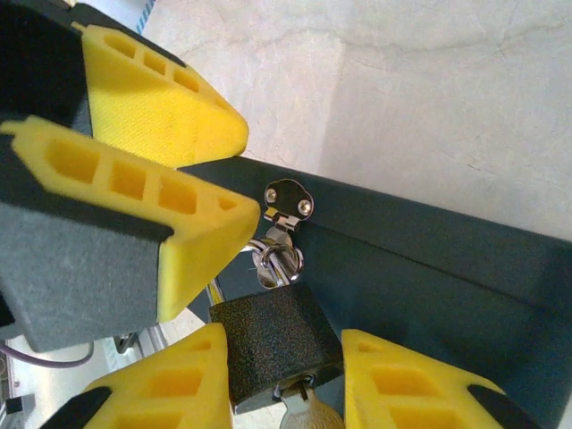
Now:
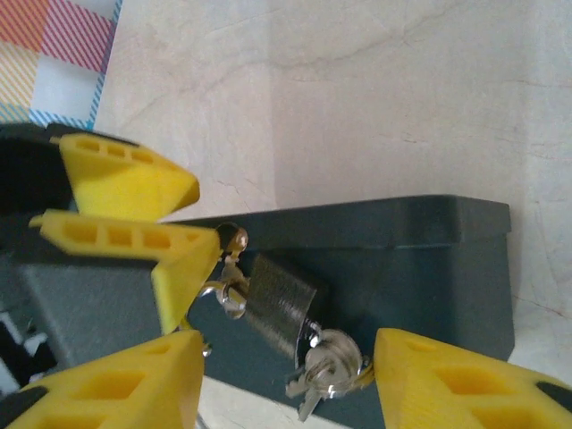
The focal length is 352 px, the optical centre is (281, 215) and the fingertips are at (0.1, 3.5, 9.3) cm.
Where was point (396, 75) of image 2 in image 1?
[478, 87]
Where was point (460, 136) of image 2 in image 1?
[535, 178]
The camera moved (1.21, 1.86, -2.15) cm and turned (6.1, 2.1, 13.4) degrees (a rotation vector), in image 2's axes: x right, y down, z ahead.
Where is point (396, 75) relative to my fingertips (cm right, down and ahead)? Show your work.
Match in image 1: (478, 87)
Lens distortion: small
With the camera's turn undone = (478, 87) rotated by (-6.1, -2.1, -13.4) degrees = (426, 92)
Parallax in x = 426 - 396 = 30 px
Pixels from centre = 426 - 281 = 145 px
Depth = (focal length * move right - pixels from centre * move ahead) / parallax = (352 * 1.21 - 145 * (-2.15)) / 30 = (425.92 - (-311.75)) / 30 = 737.67 / 30 = 24.6 cm
Right of the camera = (x - centre x) * depth / focal length = (396 - 281) * 24.6 / 352 = 8.0 cm
Down from the camera = (y - centre y) * depth / focal length = (75 - 215) * 24.6 / 352 = -9.8 cm
From the fingertips = (right, down, depth) - fingertips = (8.0, -9.8, 24.6) - (0.1, 3.5, 9.3) = (7.9, -13.3, 15.3) cm
If I closed now, would that point be between the fingertips? no
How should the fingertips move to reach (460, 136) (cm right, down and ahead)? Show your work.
Match in image 1: (535, 178)
Lens distortion: small
With the camera's turn undone = (535, 178) rotated by (-6.1, -2.1, -13.4) degrees = (502, 162)
Parallax in x = 502 - 460 = 42 px
Pixels from centre = 502 - 281 = 221 px
Depth = (focal length * move right - pixels from centre * move ahead) / parallax = (352 * 1.21 - 221 * (-2.15)) / 42 = (425.92 - (-475.15)) / 42 = 901.07 / 42 = 21.5 cm
Right of the camera = (x - centre x) * depth / focal length = (460 - 281) * 21.5 / 352 = 10.9 cm
Down from the camera = (y - centre y) * depth / focal length = (136 - 215) * 21.5 / 352 = -4.8 cm
From the fingertips = (right, down, depth) - fingertips = (10.9, -4.8, 21.5) - (0.1, 3.5, 9.3) = (10.8, -8.3, 12.2) cm
If I closed now, would that point be between the fingertips? no
